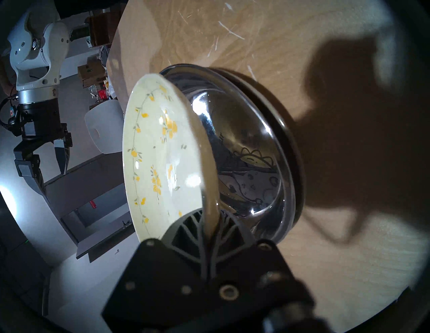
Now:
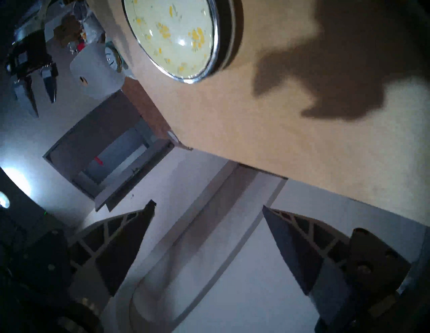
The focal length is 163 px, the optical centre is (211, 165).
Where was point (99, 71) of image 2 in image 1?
[113, 129]
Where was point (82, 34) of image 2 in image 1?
[105, 82]
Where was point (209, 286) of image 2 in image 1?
out of view
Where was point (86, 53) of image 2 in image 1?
[102, 107]
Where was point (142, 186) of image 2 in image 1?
[129, 243]
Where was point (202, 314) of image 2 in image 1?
out of view
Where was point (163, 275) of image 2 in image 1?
out of view
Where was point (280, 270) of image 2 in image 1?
out of view
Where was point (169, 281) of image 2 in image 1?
out of view
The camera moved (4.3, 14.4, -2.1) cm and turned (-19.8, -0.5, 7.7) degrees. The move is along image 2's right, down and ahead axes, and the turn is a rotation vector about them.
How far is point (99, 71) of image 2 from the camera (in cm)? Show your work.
In image 1: (113, 129)
Lens distortion: too large to triangulate
Depth by eye ≈ 110.9 cm
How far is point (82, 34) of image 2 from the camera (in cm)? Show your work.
In image 1: (105, 82)
Lens distortion: too large to triangulate
Depth by eye ≈ 198.7 cm
